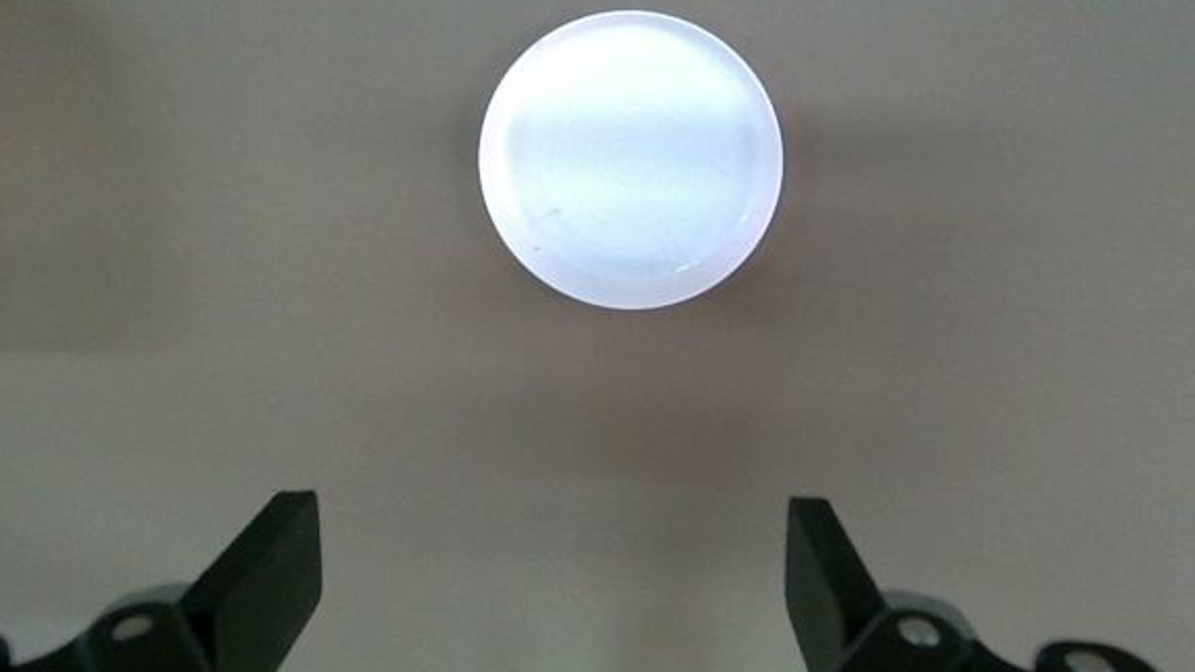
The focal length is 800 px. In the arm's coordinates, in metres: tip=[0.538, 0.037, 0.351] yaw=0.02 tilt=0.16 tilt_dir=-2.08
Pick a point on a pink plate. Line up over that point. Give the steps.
Pink plate: pixel (631, 161)
Spot straight below the gripper: (634, 180)
Gap right in the picture ≈ -0.002 m
Gap up in the picture ≈ 0.012 m
Picture right, in the arm's axes = (cos(yaw), sin(yaw)) = (cos(0.02), sin(0.02)) = (1.000, 0.020)
Picture up, in the arm's axes = (-sin(yaw), cos(yaw)) = (-0.020, 1.000)
Move = gap right × picture right + gap up × picture up = -0.002 × (1.000, 0.020) + 0.012 × (-0.020, 1.000) = (-0.002, 0.012) m
New position = tip + move = (0.538, 0.037) + (-0.002, 0.012) = (0.536, 0.049) m
Distance to move = √((-0.002)² + 0.012²) = 0.012 m
Lined up already (within 0.02 m)? 0.012 < 0.02, so yes
